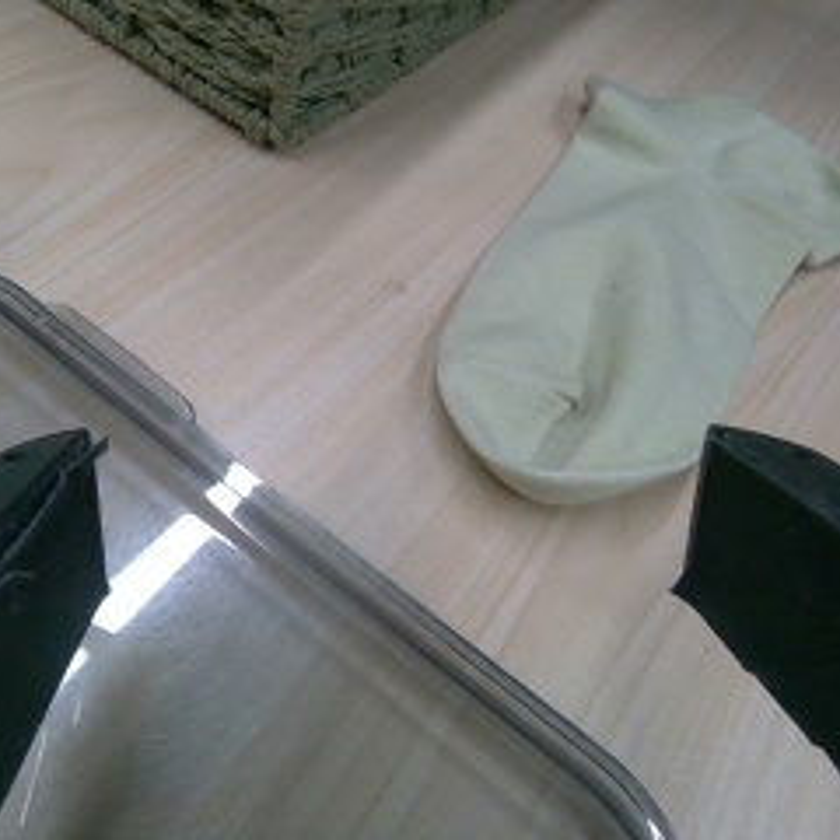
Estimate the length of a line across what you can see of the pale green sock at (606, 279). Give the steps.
True size ≈ 7.4 cm
Endpoints: (512, 217), (742, 370)
Apparent size = √((742 - 512)² + (370 - 217)²) = 276 px
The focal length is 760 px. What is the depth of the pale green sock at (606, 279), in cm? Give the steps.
Depth = focal length · true size / apparent size = 760 · 7.4 / 276 = 20.4 cm
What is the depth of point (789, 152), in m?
0.261
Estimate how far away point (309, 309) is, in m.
0.184
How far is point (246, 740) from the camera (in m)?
0.127
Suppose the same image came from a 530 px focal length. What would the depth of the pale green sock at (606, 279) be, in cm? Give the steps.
Depth = focal length · true size / apparent size = 530 · 7.4 / 276 = 14.2 cm
